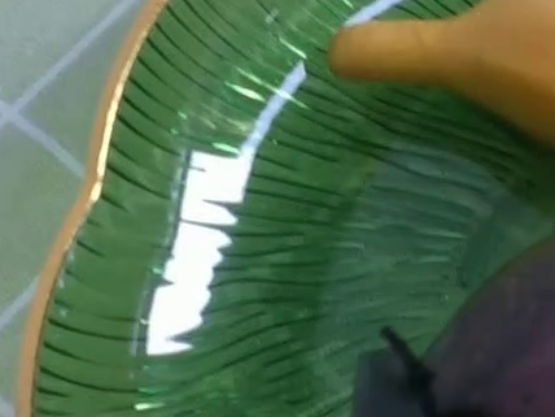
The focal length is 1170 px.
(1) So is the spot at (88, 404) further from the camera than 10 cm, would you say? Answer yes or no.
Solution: yes
